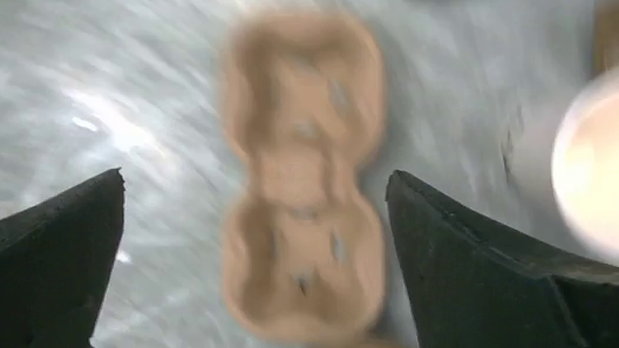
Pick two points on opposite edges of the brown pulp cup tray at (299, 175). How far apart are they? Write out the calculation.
Actual size ~ 21.4 cm
Opposite edges: (303, 8), (303, 340)
Size in the image = 340 - 8 = 332 px
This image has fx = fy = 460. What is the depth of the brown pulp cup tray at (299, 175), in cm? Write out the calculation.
Depth = focal length * actual size / size in the image = 460 * 21.4 / 332 = 29.7 cm
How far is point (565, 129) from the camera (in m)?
0.214
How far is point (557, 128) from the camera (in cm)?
22.7
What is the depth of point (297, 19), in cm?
30.8
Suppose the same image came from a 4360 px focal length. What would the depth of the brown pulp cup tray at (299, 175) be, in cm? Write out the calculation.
Depth = focal length * actual size / size in the image = 4360 * 21.4 / 332 = 281.0 cm
